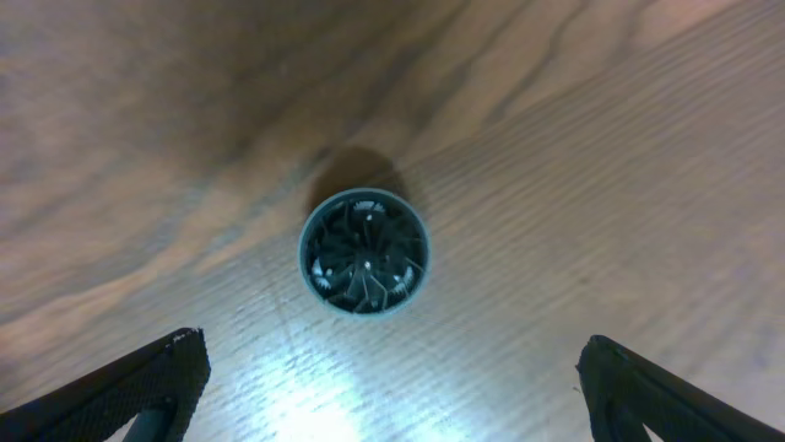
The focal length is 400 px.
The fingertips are 3.2 inches off the work surface.
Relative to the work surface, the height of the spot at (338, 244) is 0.9 inches.
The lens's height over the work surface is 6.7 inches.
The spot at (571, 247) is 0.0 inches above the work surface.
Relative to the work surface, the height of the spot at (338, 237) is 0.9 inches.
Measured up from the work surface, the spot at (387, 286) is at 1.0 inches.
